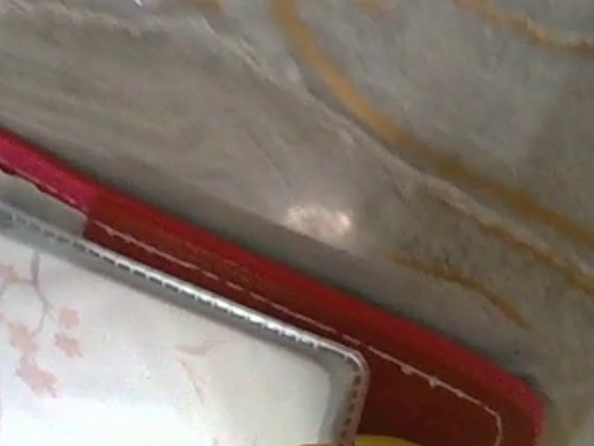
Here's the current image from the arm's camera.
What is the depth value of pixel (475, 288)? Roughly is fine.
9 cm, roughly.
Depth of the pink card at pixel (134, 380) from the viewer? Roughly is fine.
I'd say 11 cm.
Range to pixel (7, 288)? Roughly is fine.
11 cm, roughly.
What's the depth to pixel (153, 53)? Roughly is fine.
9 cm from the camera.
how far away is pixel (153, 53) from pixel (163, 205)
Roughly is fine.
About 2 cm, straight-line.
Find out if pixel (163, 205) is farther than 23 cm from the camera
no
